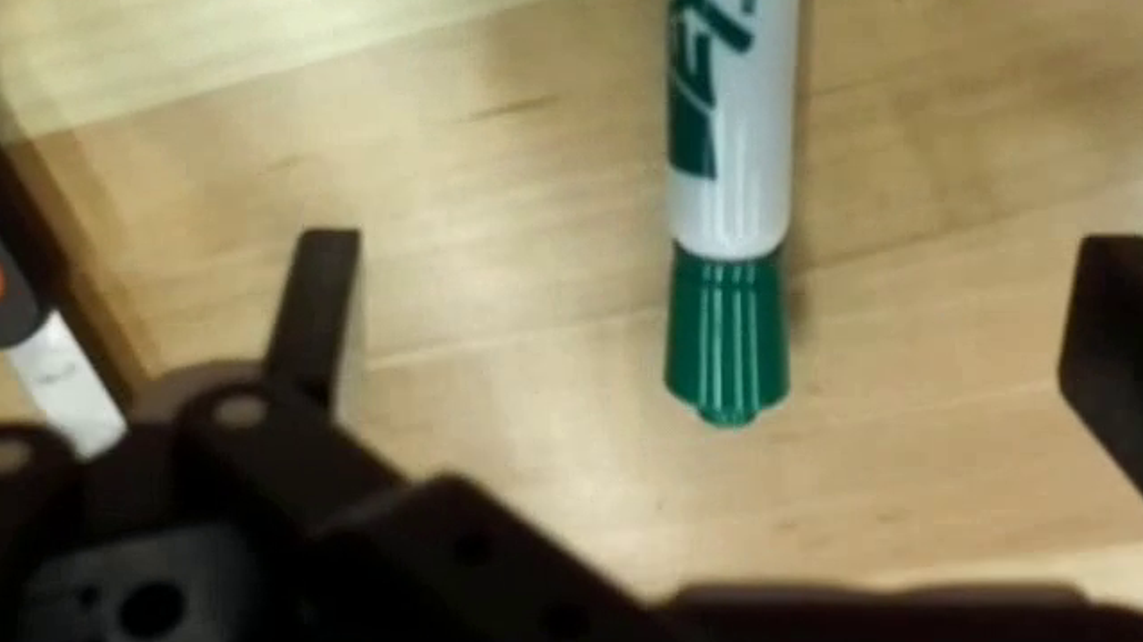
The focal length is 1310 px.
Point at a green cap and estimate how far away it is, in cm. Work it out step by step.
Pixel: (730, 338)
Opposite edges: (667, 334), (787, 340)
Size in the image = sqrt((787 - 667)**2 + (340 - 334)**2) = 120 px
True size ~ 1.7 cm
Depth = focal length * true size / size in the image = 1310 * 1.7 / 120 = 18.6 cm
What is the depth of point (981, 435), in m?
0.200
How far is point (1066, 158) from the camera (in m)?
0.182
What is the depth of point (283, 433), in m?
0.111
